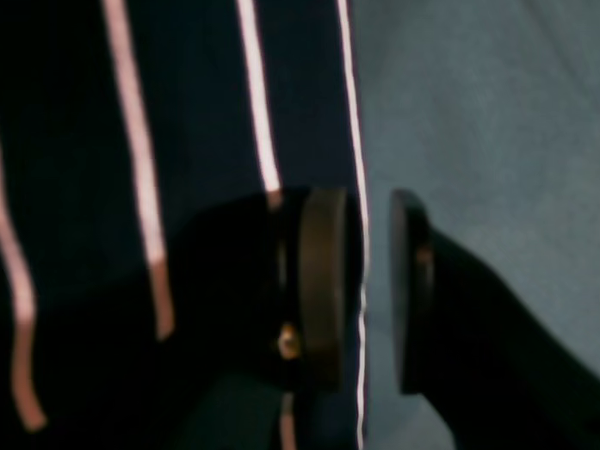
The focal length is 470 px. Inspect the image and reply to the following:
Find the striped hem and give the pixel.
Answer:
(70, 153)

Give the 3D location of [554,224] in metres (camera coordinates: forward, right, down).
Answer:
(0.139, 0.080, 0.000)

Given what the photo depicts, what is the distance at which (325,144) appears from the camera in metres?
0.136

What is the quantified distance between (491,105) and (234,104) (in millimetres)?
77

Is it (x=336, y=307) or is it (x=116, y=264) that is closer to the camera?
(x=336, y=307)

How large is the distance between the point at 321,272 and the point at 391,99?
0.262 feet

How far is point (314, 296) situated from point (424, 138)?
0.260 feet

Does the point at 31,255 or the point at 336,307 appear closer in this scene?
the point at 336,307

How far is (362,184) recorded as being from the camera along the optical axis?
144 millimetres

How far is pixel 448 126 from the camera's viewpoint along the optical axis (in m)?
0.144

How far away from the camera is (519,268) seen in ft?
0.463

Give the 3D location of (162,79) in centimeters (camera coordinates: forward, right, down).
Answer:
(13.5, -3.6, -3.9)

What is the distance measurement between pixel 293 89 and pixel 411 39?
0.042 metres

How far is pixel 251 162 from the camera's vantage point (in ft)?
0.448

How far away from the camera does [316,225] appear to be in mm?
90

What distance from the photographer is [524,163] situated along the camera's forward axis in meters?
0.140

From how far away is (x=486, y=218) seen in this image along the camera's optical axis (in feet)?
0.467
